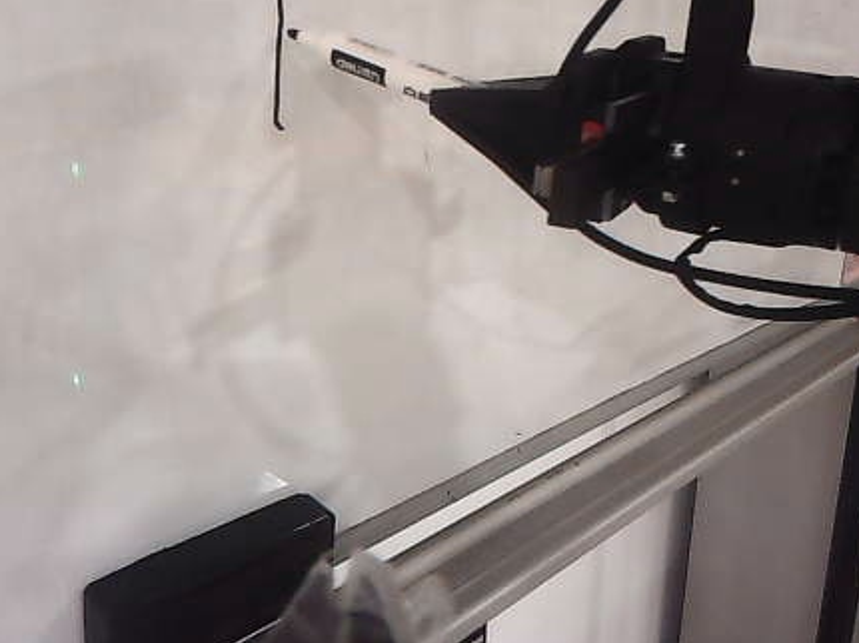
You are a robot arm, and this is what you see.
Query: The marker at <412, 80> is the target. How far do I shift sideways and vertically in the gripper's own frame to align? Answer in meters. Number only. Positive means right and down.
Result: 0.002, 0.044
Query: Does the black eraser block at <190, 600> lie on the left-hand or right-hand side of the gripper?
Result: left
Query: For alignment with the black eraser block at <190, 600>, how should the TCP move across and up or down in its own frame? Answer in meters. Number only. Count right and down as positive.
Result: -0.100, 0.270
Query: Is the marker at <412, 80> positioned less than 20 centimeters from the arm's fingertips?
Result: nope
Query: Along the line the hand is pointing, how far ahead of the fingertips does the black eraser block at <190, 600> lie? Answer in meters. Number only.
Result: 0.221
